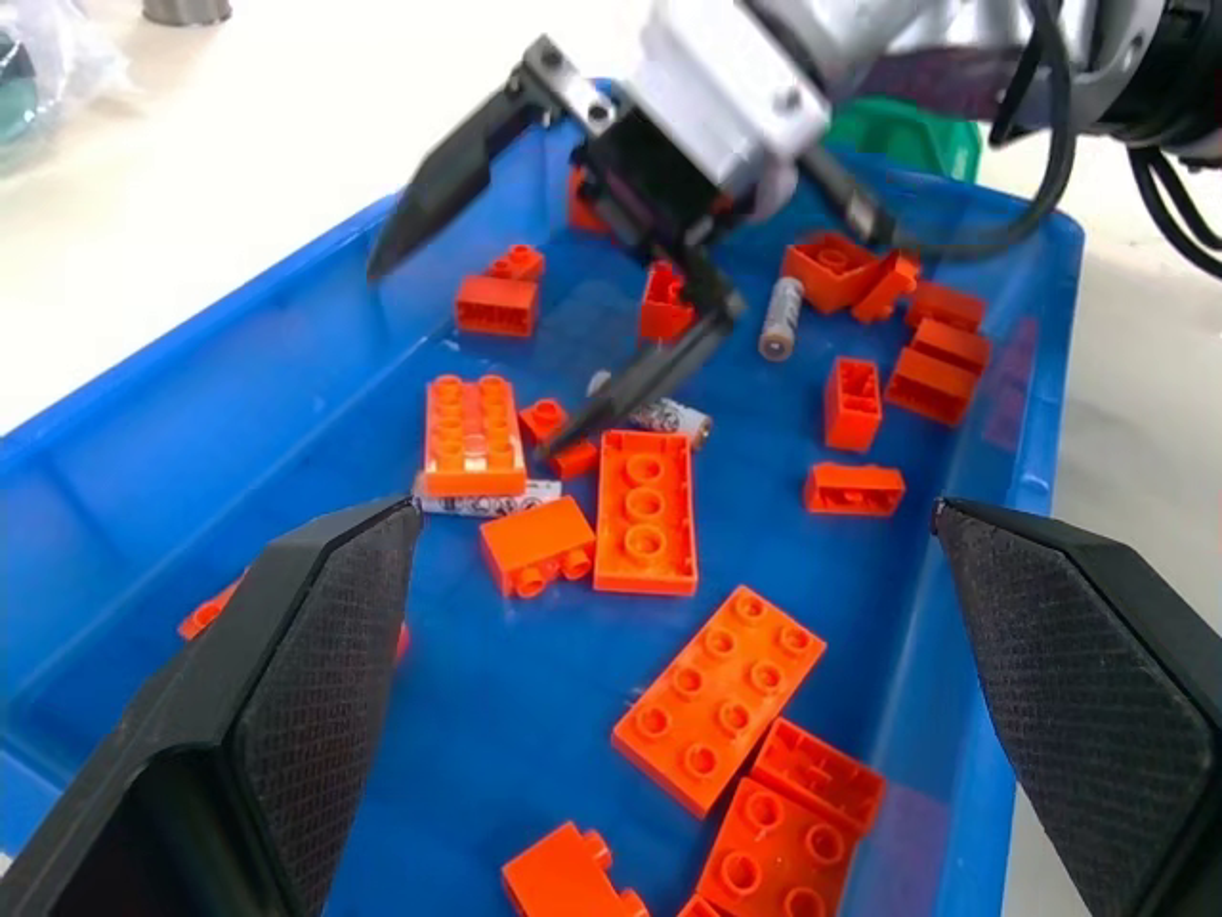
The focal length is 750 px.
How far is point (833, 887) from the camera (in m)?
0.162
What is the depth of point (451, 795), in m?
0.176
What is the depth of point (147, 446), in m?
0.196
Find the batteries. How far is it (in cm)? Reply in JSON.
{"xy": [781, 318], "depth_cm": 29.4}
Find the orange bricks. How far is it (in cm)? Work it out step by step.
Position in the image: (648, 509)
Edges: (597, 510), (691, 514)
Span in pixels = √((691 − 597)² + (514 − 510)²) = 94 px
Real span ≈ 2.8 cm
Distance from the camera = focal length × real span ÷ span in pixels = 750 × 2.8 ÷ 94 = 22.3 cm
